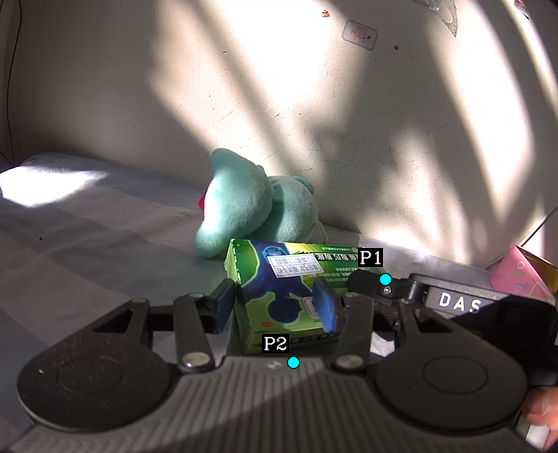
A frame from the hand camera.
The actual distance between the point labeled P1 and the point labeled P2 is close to 10 centimetres.
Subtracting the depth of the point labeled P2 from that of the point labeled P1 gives 8 centimetres.
